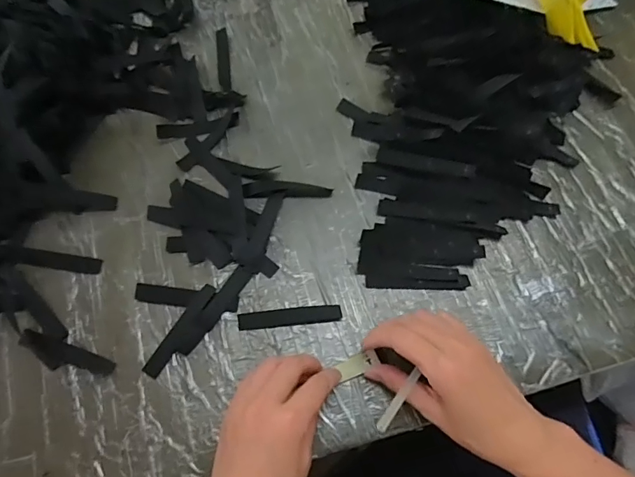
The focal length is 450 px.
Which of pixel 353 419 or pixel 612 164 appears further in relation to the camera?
pixel 612 164

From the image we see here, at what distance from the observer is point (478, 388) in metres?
0.324

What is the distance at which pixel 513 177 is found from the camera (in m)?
0.459

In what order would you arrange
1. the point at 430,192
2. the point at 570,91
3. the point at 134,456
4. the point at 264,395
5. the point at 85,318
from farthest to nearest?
1. the point at 570,91
2. the point at 430,192
3. the point at 85,318
4. the point at 134,456
5. the point at 264,395

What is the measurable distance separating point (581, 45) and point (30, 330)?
620 millimetres

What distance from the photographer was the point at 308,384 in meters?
0.326

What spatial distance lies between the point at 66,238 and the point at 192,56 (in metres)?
0.253

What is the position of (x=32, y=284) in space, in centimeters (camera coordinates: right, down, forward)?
(-26.6, 4.3, 39.5)

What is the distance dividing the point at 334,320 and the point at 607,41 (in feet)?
1.523

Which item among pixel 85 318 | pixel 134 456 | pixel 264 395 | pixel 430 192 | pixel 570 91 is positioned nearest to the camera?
pixel 264 395

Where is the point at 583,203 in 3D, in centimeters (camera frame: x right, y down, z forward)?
(25.7, -3.4, 46.1)

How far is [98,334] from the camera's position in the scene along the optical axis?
385mm

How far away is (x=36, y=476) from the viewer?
0.336 m

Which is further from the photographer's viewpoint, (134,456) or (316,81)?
(316,81)

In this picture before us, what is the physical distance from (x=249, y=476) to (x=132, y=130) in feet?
1.194

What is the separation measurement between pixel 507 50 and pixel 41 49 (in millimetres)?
474

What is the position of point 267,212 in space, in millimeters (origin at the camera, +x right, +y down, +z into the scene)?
(-51, -26, 442)

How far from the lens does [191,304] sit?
399 mm

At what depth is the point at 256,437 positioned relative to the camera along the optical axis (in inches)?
11.78

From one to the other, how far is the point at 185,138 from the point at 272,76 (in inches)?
4.98

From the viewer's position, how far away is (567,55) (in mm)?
501

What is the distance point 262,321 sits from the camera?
0.400 meters

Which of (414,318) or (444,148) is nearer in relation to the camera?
(414,318)
